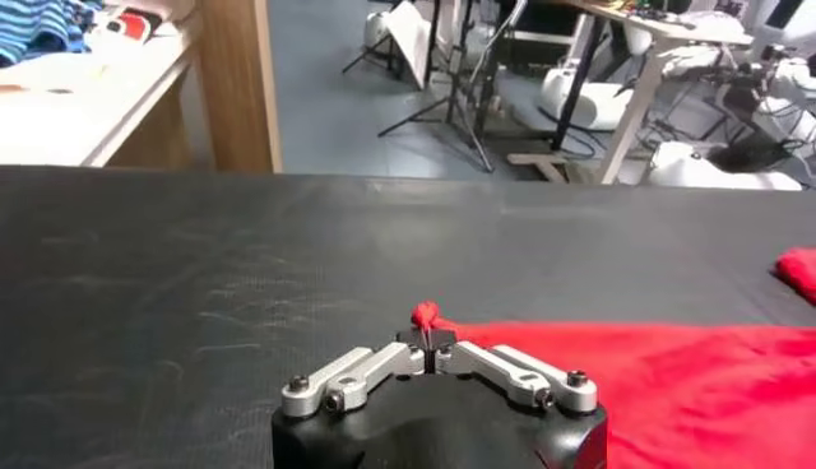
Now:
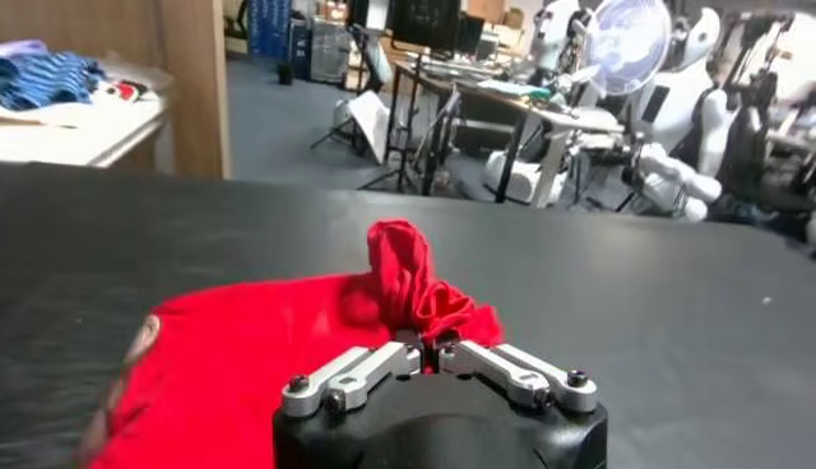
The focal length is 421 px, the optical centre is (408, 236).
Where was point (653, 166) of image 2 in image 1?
[790, 89]
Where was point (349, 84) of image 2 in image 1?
out of view
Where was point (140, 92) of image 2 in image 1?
[153, 25]
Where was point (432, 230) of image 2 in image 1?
[638, 256]
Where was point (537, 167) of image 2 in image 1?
[607, 88]
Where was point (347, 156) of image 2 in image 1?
[383, 80]
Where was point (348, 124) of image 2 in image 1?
[384, 42]
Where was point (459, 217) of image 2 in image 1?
[661, 223]
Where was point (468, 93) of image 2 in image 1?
[538, 0]
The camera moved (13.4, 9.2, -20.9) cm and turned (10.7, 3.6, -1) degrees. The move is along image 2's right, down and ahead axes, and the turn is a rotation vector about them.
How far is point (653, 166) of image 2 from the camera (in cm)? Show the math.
Match in image 1: (790, 89)
Lens distortion: small
Corrected for the turn = (790, 89) rotated by (-10.7, -3.6, 1) degrees = (731, 184)
Shift in x = 731 - 653 = 78 px
Pixels from centre = 731 - 408 = 323 px
Depth = (focal length * move right - pixels from centre * move ahead) / shift = (421 * 13.4 - 323 * (-20.9)) / 78 = (5641.4 - (-6750.7)) / 78 = 12392.1 / 78 = 158.9 cm
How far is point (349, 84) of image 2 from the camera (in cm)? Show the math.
Match in image 1: out of view, so can't triangulate
Estimated depth ≈ 576.5 cm
